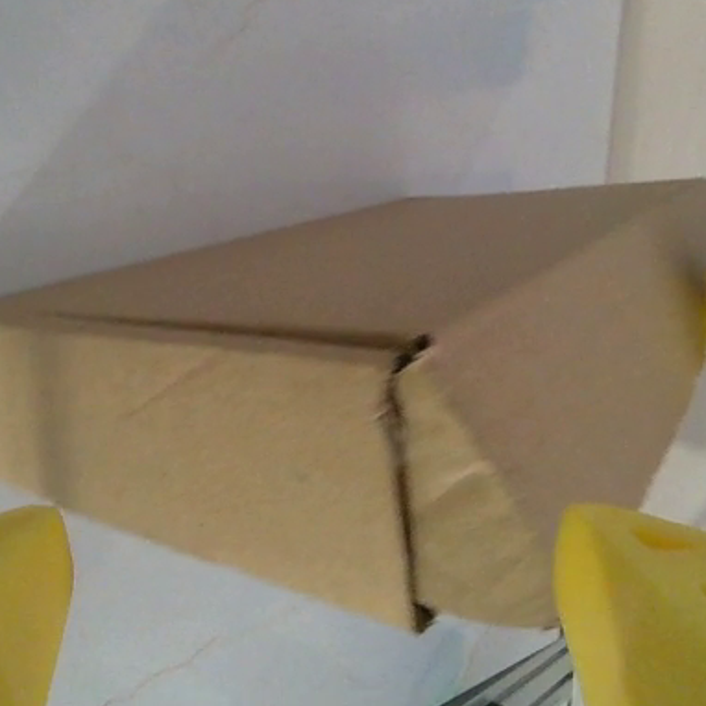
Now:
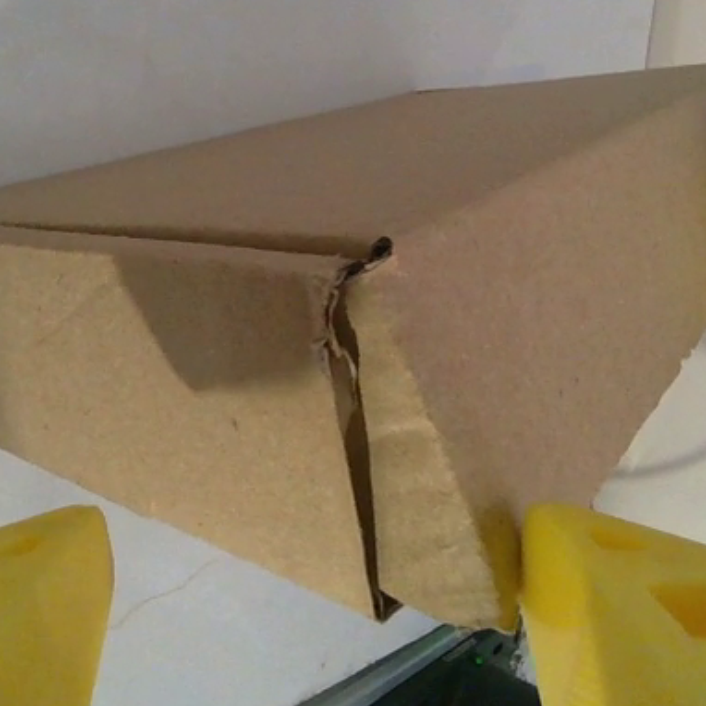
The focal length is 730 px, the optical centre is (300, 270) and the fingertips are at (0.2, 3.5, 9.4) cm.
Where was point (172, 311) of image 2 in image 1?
[250, 391]
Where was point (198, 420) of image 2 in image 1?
[269, 477]
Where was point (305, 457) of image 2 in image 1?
[363, 502]
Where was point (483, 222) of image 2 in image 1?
[499, 316]
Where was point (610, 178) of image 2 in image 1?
[592, 278]
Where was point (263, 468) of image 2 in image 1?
[325, 514]
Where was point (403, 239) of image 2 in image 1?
[439, 333]
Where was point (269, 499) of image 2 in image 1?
[328, 539]
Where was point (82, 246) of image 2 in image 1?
[172, 339]
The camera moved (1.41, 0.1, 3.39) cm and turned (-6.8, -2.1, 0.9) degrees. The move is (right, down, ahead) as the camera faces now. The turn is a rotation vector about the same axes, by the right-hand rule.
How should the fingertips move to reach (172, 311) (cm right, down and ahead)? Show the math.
In image 1: (250, 391)
Lens distortion: small
With the camera's turn undone = (250, 391) rotated by (6.8, 2.1, -0.9) degrees = (279, 304)
Disparity in x = 279 − 172 = 107 px
Pixels from centre = 279 − 300 = -21 px
Depth = (focal length × move right − pixels from centre × move ahead) ÷ disparity = (730 × 1.41 − (-21) × 3.39) ÷ 107 = (1029.3 − (-71.19)) ÷ 107 = 1100.49 ÷ 107 = 10.3 cm
Right of the camera = (x − centre x) × depth ÷ focal length = (172 − 300) × 10.3 ÷ 730 = -1.8 cm
Down from the camera = (y − centre y) × depth ÷ focal length = (311 − 270) × 10.3 ÷ 730 = 0.6 cm
From the fingertips = (right, down, depth) − fingertips = (-1.8, 0.6, 10.3) − (0.2, 3.5, 9.4) = (-2.0, -2.9, 0.9) cm
Would closing now pinch that exact spot? no
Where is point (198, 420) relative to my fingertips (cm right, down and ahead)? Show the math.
In image 1: (269, 477)
Lens distortion: small
With the camera's turn undone = (269, 477) rotated by (6.8, 2.1, -0.9) degrees = (299, 386)
Disparity in x = 299 − 198 = 101 px
Pixels from centre = 299 − 300 = -1 px
Depth = (focal length × move right − pixels from centre × move ahead) ÷ disparity = (730 × 1.41 − (-1) × 3.39) ÷ 101 = (1029.3 − (-3.39)) ÷ 101 = 1032.69 ÷ 101 = 10.2 cm
Right of the camera = (x − centre x) × depth ÷ focal length = (198 − 300) × 10.2 ÷ 730 = -1.4 cm
Down from the camera = (y − centre y) × depth ÷ focal length = (420 − 270) × 10.2 ÷ 730 = 2.1 cm
From the fingertips = (right, down, depth) − fingertips = (-1.4, 2.1, 10.2) − (0.2, 3.5, 9.4) = (-1.6, -1.4, 0.8) cm
Would closing now pinch that exact spot? maybe
